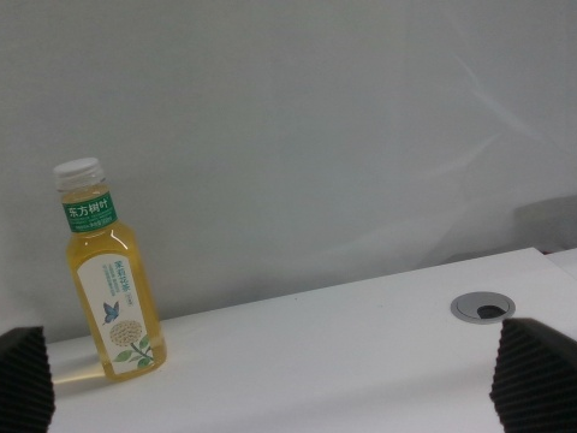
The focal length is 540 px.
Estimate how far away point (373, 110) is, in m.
0.588
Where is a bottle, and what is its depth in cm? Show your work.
Pixel: (102, 250)
Edges: (73, 161), (140, 373)
Apparent size = sqrt((140 - 73)**2 + (373 - 161)**2) = 222 px
Actual size ~ 21.1 cm
Depth = focal length * actual size / apparent size = 540 * 21.1 / 222 = 51.3 cm
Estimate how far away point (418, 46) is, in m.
0.571
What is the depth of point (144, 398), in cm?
49.9
